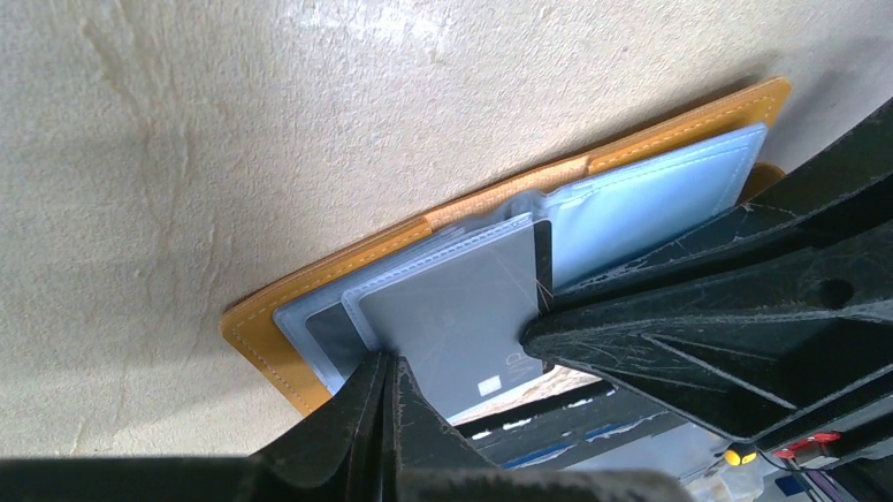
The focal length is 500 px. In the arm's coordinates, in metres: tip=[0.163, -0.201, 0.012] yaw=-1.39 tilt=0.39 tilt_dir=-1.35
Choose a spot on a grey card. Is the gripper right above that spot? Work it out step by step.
Grey card: pixel (458, 318)
Spot straight below the gripper: (375, 336)
Gap right in the image ~ 0.023 m
Gap up in the image ~ 0.010 m
Image right, in the arm's axes = (cos(yaw), sin(yaw)) = (cos(-1.39), sin(-1.39)) = (0.180, -0.984)
Image up, in the arm's axes = (-sin(yaw), cos(yaw)) = (0.984, 0.180)
Move = gap right * image right + gap up * image up = 0.023 * (0.180, -0.984) + 0.010 * (0.984, 0.180) = (0.014, -0.021) m
Target = tip + move = (0.163, -0.201) + (0.014, -0.021) = (0.177, -0.222) m
Length of the move = sqrt(0.014**2 + (-0.021)**2) = 0.025 m
Lined up (within 0.02 m)? 0.025 >= 0.02, so no
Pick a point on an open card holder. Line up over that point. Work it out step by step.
Open card holder: pixel (262, 336)
Spot straight below the gripper: (375, 336)
Gap right in the image ~ -0.032 m
Gap up in the image ~ 0.021 m
Image right, in the arm's axes = (cos(yaw), sin(yaw)) = (cos(-1.39), sin(-1.39)) = (0.180, -0.984)
Image up, in the arm's axes = (-sin(yaw), cos(yaw)) = (0.984, 0.180)
Move = gap right * image right + gap up * image up = -0.032 * (0.180, -0.984) + 0.021 * (0.984, 0.180) = (0.015, 0.035) m
Target = tip + move = (0.163, -0.201) + (0.015, 0.035) = (0.178, -0.166) m
Length of the move = sqrt(0.015**2 + 0.035**2) = 0.038 m
Lined up already (within 0.02 m)? 0.038 >= 0.02, so no
